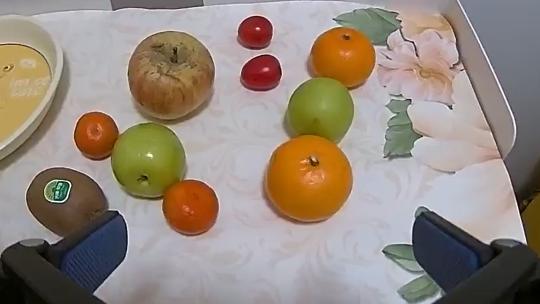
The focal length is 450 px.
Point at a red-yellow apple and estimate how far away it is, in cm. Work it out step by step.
Position in the image: (170, 73)
Endpoints: (127, 76), (214, 76)
Apparent size = 214 − 127 = 87 px
Real size ≈ 6.9 cm
Distance from the camera = focal length × real size ÷ apparent size = 450 × 6.9 ÷ 87 = 35.7 cm
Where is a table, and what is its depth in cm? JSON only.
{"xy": [261, 281], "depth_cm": 28.6}
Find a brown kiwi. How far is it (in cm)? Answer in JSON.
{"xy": [63, 198], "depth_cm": 28.1}
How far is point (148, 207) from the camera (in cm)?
31.8
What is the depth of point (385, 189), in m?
0.33
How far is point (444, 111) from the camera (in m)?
0.38
